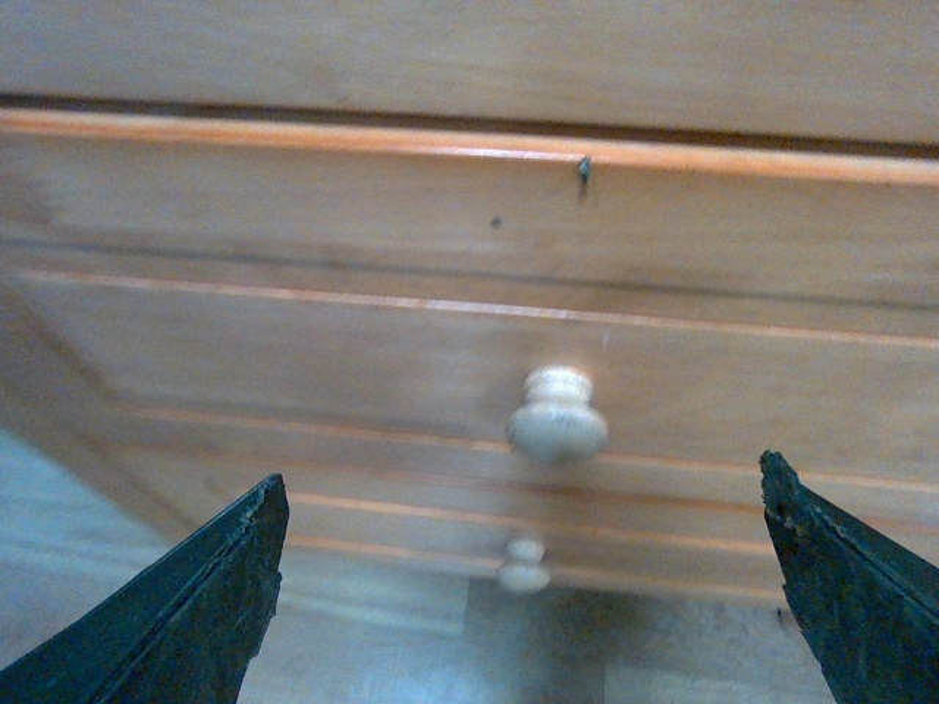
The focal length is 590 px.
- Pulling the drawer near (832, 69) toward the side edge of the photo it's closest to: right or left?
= right
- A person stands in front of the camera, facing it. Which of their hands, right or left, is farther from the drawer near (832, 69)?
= right
